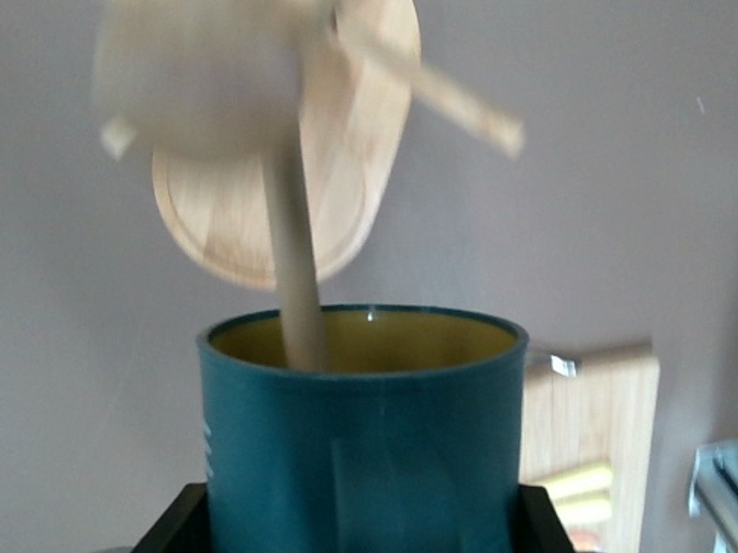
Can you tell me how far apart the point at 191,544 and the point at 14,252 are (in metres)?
0.333

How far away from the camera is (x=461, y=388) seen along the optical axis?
104 mm

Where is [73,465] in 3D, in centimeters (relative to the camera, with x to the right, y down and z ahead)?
(-24.2, 15.6, 48.6)

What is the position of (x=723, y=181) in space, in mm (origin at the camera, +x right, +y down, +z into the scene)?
(240, -65, 385)

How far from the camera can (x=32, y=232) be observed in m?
0.390

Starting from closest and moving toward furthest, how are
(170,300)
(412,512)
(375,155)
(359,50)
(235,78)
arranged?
(412,512), (235,78), (359,50), (375,155), (170,300)

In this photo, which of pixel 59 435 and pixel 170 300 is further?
pixel 59 435

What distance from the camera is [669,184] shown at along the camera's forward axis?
0.385 m

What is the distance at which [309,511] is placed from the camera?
0.100 m

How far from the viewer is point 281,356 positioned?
15.9 cm

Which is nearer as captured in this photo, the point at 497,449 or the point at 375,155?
the point at 497,449

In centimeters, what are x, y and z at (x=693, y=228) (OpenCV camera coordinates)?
(22.7, -3.4, 40.0)

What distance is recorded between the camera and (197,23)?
138mm

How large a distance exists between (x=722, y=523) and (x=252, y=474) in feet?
1.684

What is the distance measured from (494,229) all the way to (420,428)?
31.2 centimetres

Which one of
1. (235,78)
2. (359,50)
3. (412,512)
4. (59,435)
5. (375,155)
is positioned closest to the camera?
(412,512)

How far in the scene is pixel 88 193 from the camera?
37.9 cm

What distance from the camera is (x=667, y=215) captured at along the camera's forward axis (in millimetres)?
396

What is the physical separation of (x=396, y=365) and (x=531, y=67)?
25.3cm

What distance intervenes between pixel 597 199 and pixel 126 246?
12.39 inches

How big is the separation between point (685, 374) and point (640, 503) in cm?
13.7

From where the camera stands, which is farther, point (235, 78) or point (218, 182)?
point (218, 182)

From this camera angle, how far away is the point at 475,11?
0.335 metres
